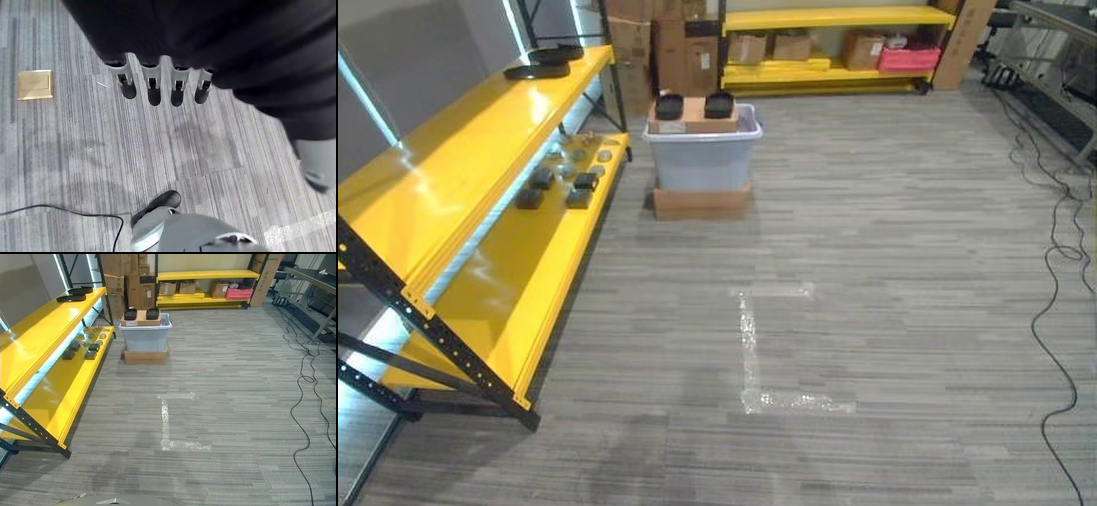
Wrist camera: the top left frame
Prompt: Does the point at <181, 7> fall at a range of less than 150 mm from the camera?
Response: yes

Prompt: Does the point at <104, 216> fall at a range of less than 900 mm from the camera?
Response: yes

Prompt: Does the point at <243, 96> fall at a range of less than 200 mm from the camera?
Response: yes

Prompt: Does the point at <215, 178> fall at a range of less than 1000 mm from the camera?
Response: yes

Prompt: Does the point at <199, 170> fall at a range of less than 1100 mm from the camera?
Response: yes

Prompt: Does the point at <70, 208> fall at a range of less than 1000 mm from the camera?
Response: yes

